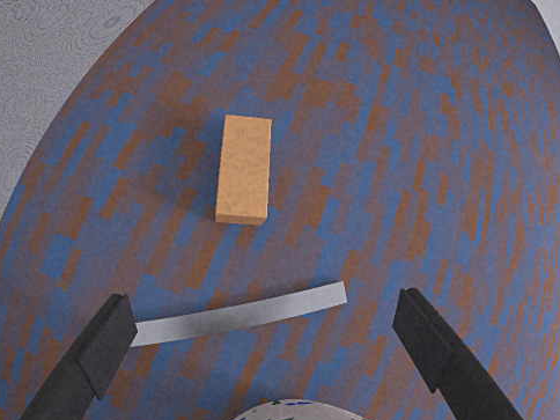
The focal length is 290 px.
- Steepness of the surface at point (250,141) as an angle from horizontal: 0 degrees
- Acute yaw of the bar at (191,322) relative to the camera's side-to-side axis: 12 degrees
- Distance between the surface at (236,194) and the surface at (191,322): 9.9cm
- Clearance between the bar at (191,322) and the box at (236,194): 5.7cm
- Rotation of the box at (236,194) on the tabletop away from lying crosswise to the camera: 88 degrees
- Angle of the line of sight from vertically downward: 18 degrees
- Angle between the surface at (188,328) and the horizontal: 0 degrees
